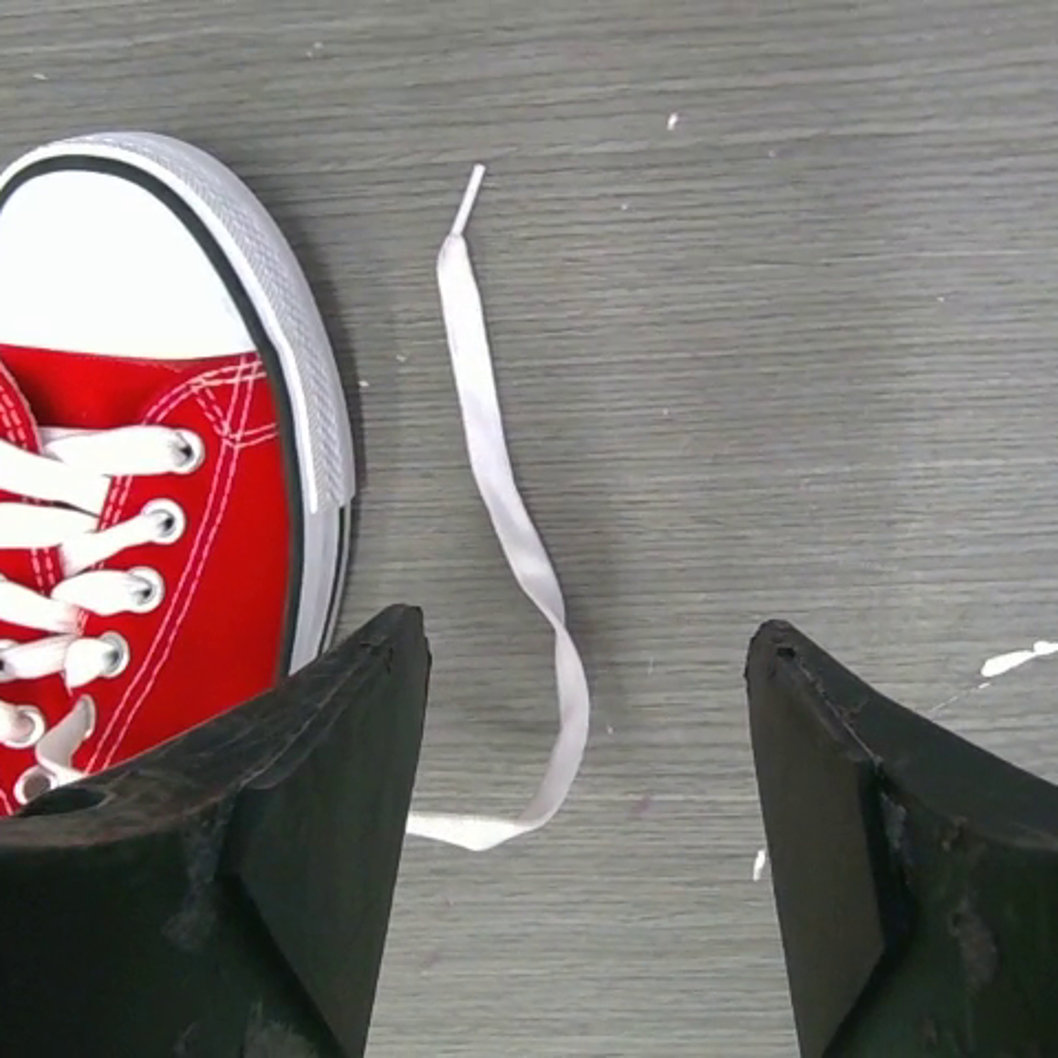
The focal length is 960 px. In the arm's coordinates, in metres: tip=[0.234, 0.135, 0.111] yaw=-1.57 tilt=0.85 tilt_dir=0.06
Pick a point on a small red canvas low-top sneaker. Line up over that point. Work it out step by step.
Small red canvas low-top sneaker: at (120, 596)
Where the gripper would land: (620, 581)
Error right in the image ≈ -0.106 m
Error up in the image ≈ 0.001 m
Image right, in the arm's axes = (cos(yaw), sin(yaw)) = (cos(-1.57), sin(-1.57)) = (0.001, -1.000)
Image up, in the arm's axes = (-sin(yaw), cos(yaw)) = (1.000, 0.001)
Move = error right × image right + error up × image up = -0.106 × (0.001, -1.000) + 0.001 × (1.000, 0.001) = (0.001, 0.106) m
New position = tip + move = (0.234, 0.135) + (0.001, 0.106) = (0.235, 0.241) m
Length of the move = √(0.001² + 0.106²) = 0.106 m
Lined up before the move (within 0.02 m)? 0.106 ≥ 0.02, so no
